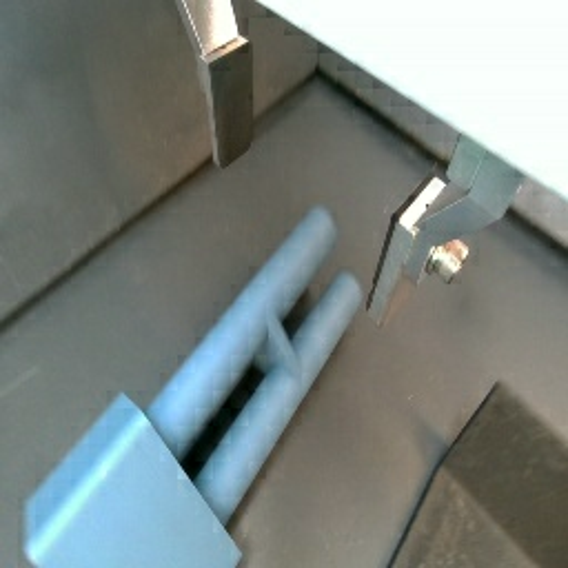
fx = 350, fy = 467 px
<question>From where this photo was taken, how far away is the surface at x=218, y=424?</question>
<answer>The depth is 0.180 meters.</answer>
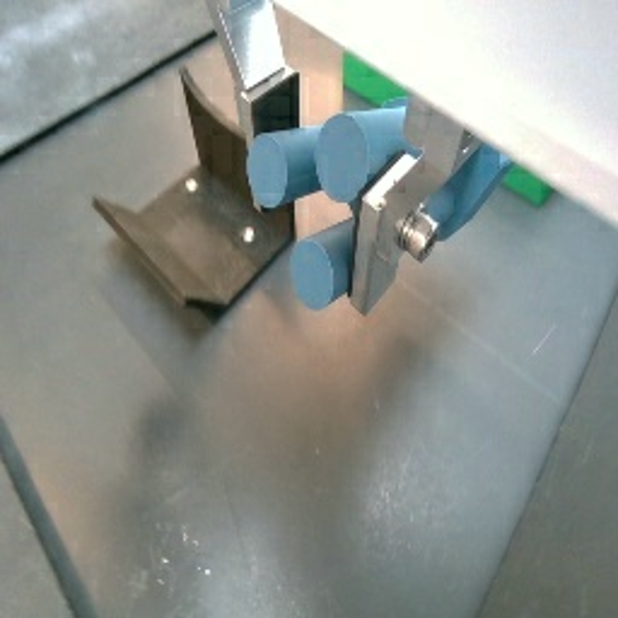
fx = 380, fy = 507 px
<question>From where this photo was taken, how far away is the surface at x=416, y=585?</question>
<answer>The depth is 0.191 meters.</answer>
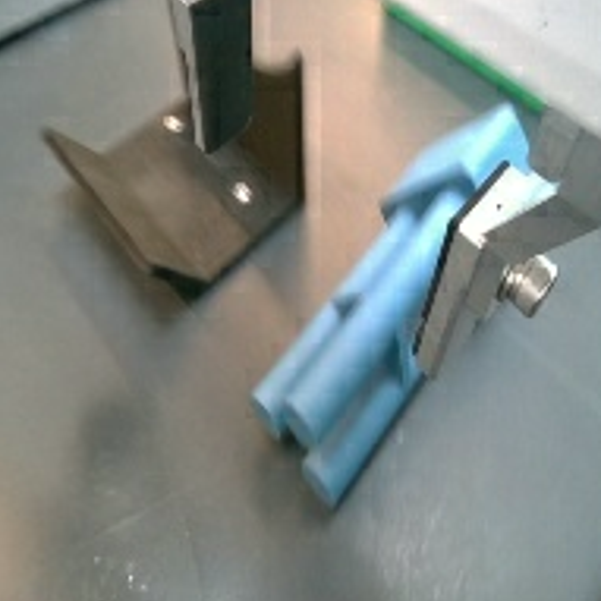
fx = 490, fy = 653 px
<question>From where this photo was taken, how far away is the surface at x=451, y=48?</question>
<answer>The depth is 0.381 meters.</answer>
